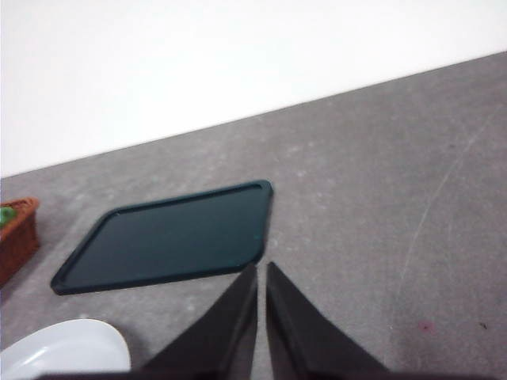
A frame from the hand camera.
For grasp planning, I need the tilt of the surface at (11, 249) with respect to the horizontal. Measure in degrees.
73
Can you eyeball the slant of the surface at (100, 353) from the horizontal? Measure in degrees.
12
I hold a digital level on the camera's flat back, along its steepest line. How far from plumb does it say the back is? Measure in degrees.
30
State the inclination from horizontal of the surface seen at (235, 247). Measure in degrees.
1
